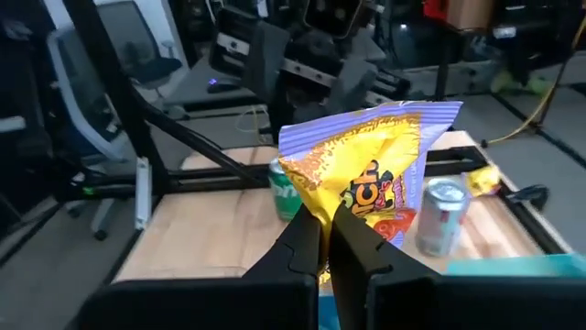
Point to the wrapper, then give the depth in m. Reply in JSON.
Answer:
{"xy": [331, 210], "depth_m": 0.095}

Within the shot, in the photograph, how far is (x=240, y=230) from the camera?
0.592 metres

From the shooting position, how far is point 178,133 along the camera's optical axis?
0.624 metres

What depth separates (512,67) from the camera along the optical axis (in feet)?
9.206

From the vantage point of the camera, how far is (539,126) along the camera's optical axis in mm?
2259

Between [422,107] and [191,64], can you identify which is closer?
[422,107]

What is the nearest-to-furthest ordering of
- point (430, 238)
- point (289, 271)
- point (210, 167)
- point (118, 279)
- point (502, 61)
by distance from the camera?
point (289, 271) < point (430, 238) < point (118, 279) < point (210, 167) < point (502, 61)

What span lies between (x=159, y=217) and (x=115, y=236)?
1.450 m

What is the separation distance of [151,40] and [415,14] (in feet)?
9.270

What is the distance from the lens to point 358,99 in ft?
0.832

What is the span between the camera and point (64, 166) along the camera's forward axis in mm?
690

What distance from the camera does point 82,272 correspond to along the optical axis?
1.604 meters

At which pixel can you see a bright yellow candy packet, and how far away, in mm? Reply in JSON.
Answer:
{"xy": [366, 179], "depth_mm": 109}

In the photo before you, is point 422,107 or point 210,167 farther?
point 210,167

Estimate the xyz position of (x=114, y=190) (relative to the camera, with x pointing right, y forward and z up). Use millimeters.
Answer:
(-456, 732, -62)

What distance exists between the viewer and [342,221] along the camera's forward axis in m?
0.088

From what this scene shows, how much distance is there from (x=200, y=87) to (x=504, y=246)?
1055 mm

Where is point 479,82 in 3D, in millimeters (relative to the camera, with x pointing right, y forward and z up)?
(1879, 3067, 863)

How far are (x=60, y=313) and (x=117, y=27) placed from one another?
8.615 ft
